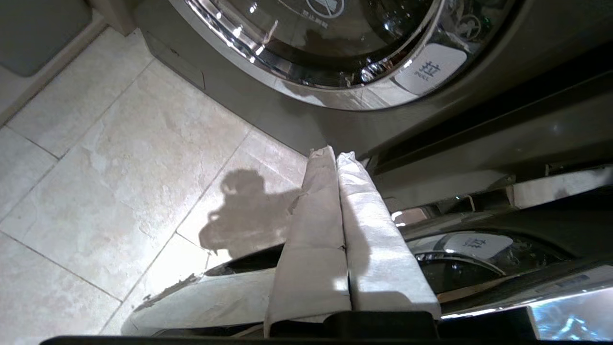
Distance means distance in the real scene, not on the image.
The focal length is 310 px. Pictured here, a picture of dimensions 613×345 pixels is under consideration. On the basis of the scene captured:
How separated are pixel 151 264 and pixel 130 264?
51 millimetres

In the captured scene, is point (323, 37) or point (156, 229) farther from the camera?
point (156, 229)

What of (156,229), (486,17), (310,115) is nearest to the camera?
(486,17)

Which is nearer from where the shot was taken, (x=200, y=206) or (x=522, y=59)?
(x=522, y=59)

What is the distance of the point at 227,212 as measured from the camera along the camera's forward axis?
885 mm

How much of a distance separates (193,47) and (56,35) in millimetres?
430

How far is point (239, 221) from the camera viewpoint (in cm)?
88.6

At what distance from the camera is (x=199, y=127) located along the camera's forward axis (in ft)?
2.985

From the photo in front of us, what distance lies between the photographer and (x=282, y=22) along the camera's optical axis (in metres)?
0.472

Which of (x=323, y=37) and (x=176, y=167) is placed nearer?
(x=323, y=37)

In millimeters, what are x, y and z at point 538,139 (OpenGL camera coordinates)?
(314, 52, -411)

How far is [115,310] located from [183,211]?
0.294 metres

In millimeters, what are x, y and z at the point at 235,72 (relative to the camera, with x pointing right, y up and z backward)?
(-146, 225, -661)

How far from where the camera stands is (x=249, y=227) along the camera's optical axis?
34.99 inches

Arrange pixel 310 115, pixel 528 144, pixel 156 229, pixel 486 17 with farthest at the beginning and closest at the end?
pixel 156 229, pixel 310 115, pixel 528 144, pixel 486 17

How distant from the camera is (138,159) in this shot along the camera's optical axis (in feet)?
2.841

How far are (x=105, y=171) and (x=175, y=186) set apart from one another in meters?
0.190

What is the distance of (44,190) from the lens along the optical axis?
2.652ft

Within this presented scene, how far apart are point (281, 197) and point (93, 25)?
2.352 feet

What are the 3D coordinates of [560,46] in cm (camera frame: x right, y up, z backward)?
(25.3, 13.0, -30.2)

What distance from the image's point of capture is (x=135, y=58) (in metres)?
0.909

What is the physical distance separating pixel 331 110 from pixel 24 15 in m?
0.712

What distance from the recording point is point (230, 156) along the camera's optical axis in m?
0.913
